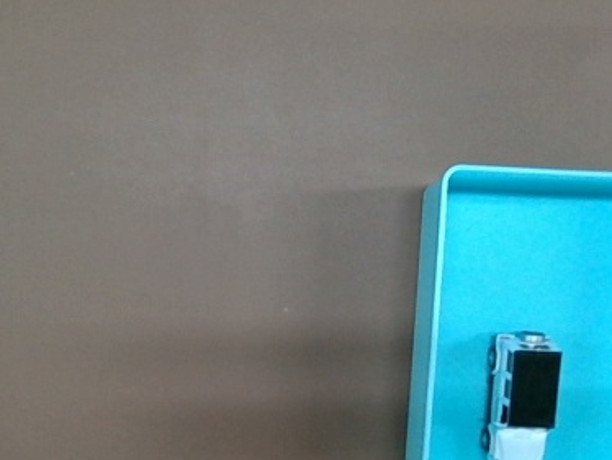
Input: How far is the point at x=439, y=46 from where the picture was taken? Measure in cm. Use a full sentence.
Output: The point at x=439, y=46 is at a depth of 60.4cm.
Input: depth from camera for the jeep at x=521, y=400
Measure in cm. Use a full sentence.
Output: The jeep at x=521, y=400 is at a depth of 55.7cm.
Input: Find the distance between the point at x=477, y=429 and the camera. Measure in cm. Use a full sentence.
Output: From the lens, the point at x=477, y=429 is about 61.0cm away.
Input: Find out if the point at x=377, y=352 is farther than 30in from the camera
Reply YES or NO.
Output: NO.
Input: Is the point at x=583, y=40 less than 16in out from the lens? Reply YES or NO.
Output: NO.
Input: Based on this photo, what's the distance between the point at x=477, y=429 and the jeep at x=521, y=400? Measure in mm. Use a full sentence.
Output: Measured in 3D, the distance from the point at x=477, y=429 to the jeep at x=521, y=400 is 72mm.
